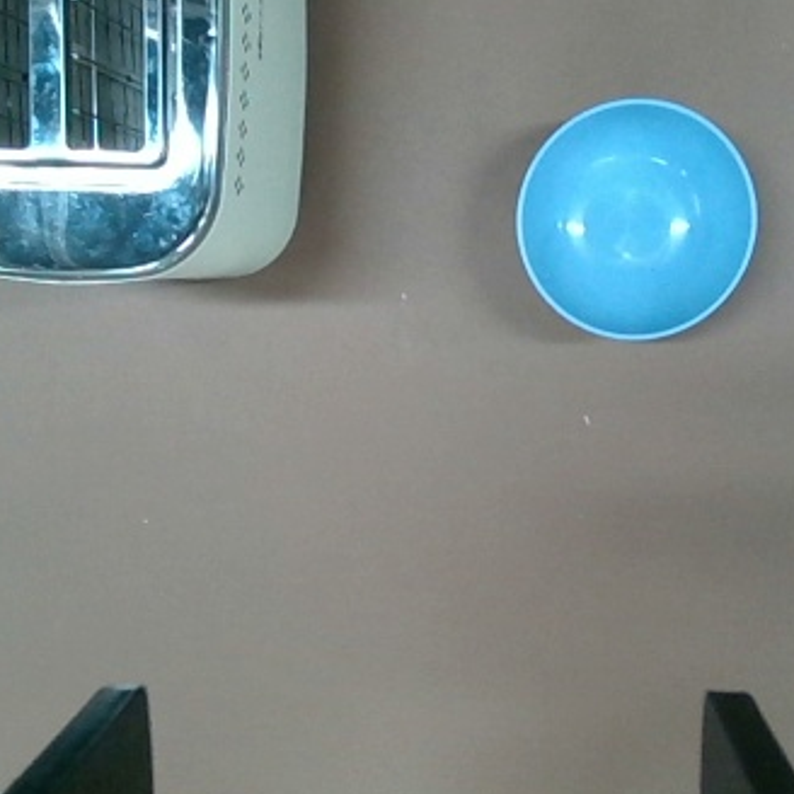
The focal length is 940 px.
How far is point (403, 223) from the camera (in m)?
0.592
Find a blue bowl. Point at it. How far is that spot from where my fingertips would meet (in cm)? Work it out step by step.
Where the fingertips would meet: pixel (425, 747), depth: about 16.4 cm
Blue bowl: pixel (635, 219), depth: about 57.0 cm
Ahead = object depth - fingertip depth = 57.0 - 16.4 = 40.6 cm
Right of the fingertips: about 10.2 cm
Down from the fingertips: about -16.8 cm
Distance = sqrt(ahead^2 + right^2 + down^2) = sqrt(40.6^2 + 10.2^2 + (-16.8)^2) = 45.1 cm
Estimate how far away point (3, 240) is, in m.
0.424
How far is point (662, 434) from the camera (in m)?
0.603
